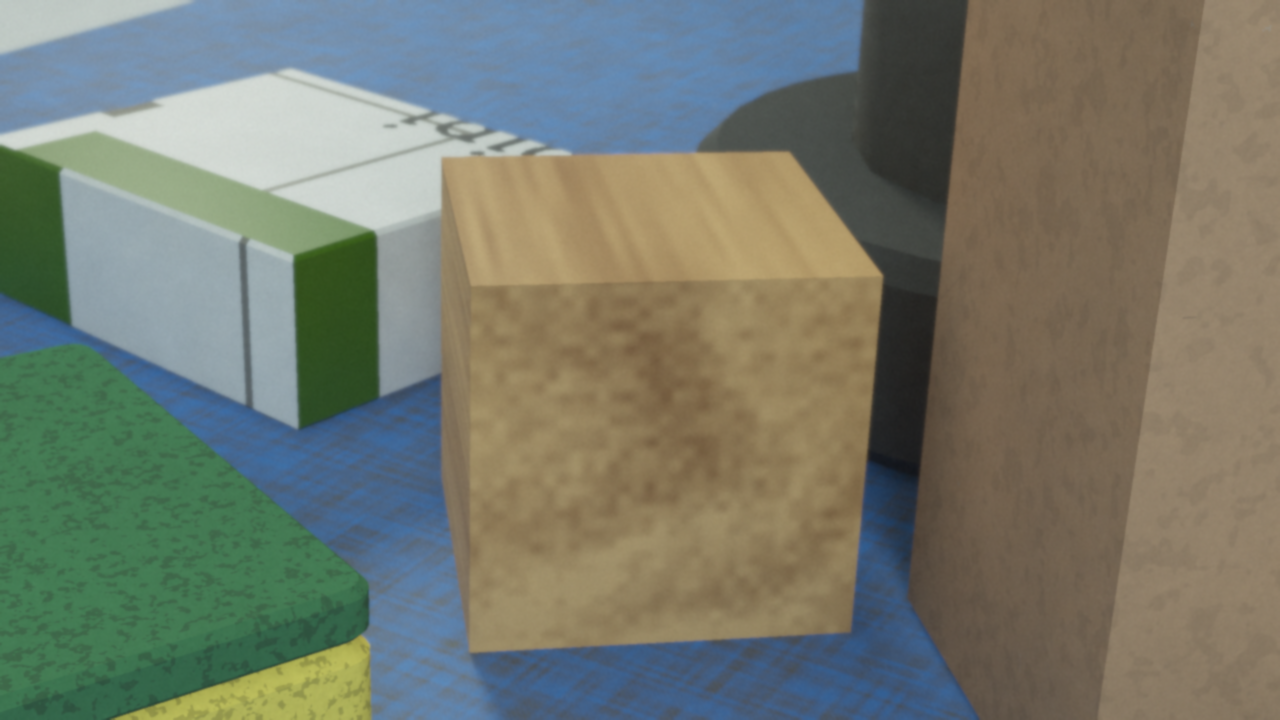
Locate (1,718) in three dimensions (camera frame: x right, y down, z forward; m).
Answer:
(-0.056, 0.031, 0.175)

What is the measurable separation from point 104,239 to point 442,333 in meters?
0.076

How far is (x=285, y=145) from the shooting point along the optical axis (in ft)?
1.153

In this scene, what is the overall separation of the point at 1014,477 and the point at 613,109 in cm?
26.9

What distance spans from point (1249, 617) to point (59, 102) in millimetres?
342

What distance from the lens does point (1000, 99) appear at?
22.9 cm

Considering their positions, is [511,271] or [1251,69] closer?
[1251,69]

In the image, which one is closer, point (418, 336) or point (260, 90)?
point (418, 336)

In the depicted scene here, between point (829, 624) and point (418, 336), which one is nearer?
point (829, 624)

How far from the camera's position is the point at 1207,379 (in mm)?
195

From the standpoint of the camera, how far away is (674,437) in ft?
0.813

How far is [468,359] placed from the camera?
242mm

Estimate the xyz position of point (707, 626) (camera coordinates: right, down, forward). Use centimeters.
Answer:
(0.9, 3.4, 25.9)

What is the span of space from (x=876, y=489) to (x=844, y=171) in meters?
0.058

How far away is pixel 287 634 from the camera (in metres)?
0.190

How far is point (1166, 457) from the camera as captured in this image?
198 millimetres

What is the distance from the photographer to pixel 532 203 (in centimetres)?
26.4
